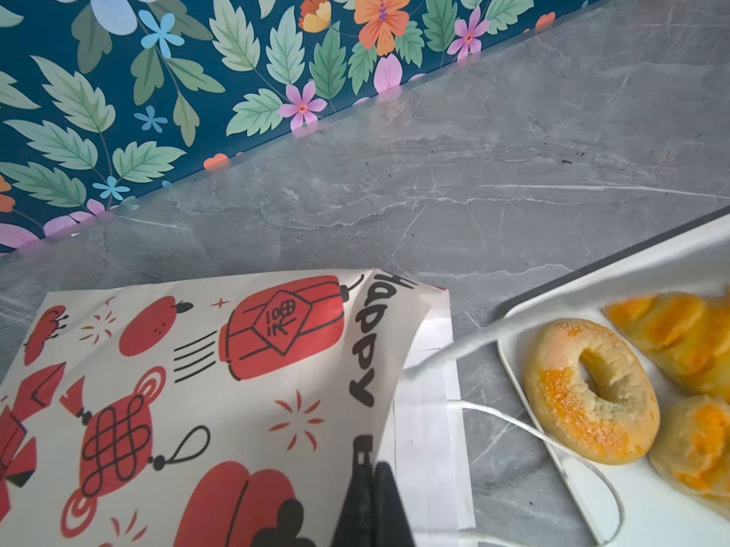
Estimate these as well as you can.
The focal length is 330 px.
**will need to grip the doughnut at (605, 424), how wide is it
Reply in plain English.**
Maybe 8.0 centimeters.

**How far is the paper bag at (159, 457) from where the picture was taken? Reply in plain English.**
The paper bag at (159, 457) sits about 14.7 centimeters away.

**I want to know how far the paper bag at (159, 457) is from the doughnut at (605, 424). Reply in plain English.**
About 25.9 centimeters, straight-line.

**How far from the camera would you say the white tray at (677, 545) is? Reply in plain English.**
Approximately 21.7 centimeters.

